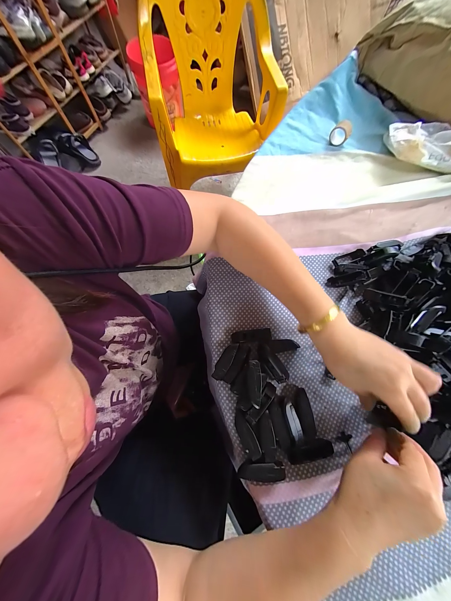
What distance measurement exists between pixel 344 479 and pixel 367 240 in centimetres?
33.8

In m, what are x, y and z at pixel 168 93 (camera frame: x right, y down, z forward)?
(-0.417, -1.507, 1.444)

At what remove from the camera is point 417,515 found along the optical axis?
0.561 feet

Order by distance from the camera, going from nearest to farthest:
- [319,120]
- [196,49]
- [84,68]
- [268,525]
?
[268,525] < [319,120] < [196,49] < [84,68]

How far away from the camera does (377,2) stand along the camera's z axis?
1.29 meters

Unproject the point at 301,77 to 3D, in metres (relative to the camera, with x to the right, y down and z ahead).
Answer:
(0.631, -1.849, 1.643)

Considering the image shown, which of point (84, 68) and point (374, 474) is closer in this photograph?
point (374, 474)

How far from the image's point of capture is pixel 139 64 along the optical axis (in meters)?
1.24

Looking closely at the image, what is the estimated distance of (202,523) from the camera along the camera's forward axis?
0.30 meters

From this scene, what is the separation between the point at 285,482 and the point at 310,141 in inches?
23.08

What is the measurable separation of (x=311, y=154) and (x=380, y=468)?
50.5 cm

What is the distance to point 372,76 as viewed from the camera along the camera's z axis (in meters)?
0.43

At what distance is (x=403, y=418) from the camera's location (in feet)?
0.67

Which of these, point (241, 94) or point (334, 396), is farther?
point (241, 94)

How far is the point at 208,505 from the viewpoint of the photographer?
32.9cm

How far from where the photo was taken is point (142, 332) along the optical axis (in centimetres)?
28.8

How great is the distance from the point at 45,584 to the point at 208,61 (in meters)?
1.64

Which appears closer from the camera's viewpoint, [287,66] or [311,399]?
[311,399]

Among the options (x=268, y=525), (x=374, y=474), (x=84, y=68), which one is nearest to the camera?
(x=374, y=474)

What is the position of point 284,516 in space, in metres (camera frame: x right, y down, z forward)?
(0.069, 0.255, 0.235)

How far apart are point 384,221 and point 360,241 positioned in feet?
0.22

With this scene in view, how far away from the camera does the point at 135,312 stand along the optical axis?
27.5cm

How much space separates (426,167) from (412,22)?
257mm
